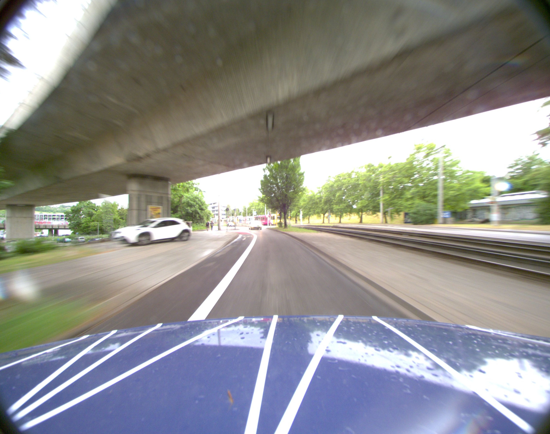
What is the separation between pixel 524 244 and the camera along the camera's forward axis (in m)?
9.60

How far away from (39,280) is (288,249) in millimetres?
8377

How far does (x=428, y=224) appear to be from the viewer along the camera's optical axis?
2865 cm

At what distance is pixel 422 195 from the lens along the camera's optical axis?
105ft

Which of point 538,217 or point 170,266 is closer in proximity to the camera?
point 170,266

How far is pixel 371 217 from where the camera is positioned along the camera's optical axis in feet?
222

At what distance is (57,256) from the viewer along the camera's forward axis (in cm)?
954

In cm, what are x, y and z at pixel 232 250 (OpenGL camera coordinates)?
(-229, -164, -1024)

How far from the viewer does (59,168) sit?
20502 millimetres

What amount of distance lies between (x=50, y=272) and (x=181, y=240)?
667cm

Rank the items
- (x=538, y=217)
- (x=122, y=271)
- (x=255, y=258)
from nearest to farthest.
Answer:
(x=122, y=271) < (x=255, y=258) < (x=538, y=217)

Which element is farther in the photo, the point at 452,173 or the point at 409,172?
the point at 409,172

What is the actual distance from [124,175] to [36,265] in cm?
1512

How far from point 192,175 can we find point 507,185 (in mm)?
58059

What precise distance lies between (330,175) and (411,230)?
49.0 metres

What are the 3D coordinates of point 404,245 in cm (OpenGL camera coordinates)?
(726, -150, -1093)

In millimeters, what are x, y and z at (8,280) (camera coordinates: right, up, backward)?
(-7058, -1627, -5096)

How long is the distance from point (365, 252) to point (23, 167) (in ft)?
124

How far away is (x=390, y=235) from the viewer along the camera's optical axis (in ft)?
49.4

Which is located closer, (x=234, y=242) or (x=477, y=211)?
(x=234, y=242)

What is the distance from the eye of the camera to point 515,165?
4898 cm

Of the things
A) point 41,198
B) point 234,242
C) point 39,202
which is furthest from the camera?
point 39,202

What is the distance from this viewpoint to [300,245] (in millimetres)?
11443
